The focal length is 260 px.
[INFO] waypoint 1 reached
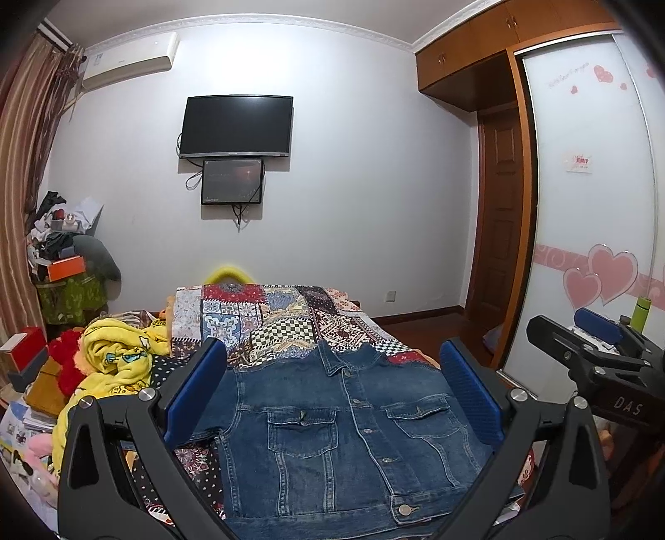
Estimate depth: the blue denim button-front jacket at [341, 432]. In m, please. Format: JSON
{"estimate_m": 0.38}

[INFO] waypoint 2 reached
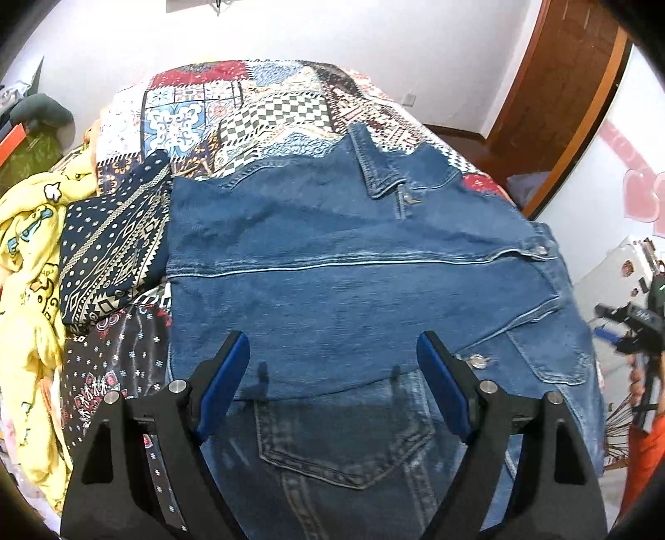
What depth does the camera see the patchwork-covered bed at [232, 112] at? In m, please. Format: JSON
{"estimate_m": 0.38}

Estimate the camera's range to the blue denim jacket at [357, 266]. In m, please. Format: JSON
{"estimate_m": 0.22}

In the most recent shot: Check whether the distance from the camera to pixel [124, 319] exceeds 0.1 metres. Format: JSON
{"estimate": true}

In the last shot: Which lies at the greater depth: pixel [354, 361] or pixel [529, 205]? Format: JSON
{"estimate": "pixel [529, 205]"}

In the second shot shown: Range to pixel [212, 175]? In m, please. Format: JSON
{"estimate_m": 0.31}

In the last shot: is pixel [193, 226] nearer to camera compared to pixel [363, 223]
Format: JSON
{"estimate": true}

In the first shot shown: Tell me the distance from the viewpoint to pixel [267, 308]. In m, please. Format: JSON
{"estimate_m": 0.90}

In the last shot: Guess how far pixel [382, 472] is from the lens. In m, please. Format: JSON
{"estimate_m": 0.11}

